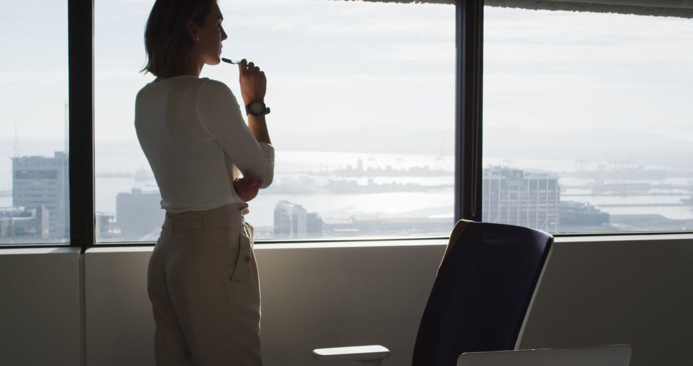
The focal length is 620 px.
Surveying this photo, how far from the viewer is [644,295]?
315 cm

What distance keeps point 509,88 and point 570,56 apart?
382 mm

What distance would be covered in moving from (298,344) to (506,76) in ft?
5.52

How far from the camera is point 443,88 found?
3.09 meters

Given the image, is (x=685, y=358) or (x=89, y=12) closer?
(x=89, y=12)

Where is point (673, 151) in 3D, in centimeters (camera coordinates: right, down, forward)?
(179, -17, 338)

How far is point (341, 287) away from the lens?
286 cm

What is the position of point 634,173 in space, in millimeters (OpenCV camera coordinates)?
(1552, -50, 3320)

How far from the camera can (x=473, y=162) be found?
308 cm

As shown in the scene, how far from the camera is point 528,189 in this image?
320cm

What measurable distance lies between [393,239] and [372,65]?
2.81 ft

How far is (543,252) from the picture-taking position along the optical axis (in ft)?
5.41

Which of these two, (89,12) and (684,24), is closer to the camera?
(89,12)

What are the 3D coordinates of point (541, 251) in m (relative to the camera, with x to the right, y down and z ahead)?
(0.52, 0.18, 1.66)

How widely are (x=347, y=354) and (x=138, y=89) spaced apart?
1.69m

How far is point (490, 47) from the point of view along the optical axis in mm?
3127

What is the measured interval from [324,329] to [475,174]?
1.07 meters

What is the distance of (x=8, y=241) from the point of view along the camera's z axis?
8.83 ft

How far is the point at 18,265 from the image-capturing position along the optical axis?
2.56 meters

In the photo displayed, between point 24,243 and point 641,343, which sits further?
point 641,343

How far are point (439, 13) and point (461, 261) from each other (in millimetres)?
1595
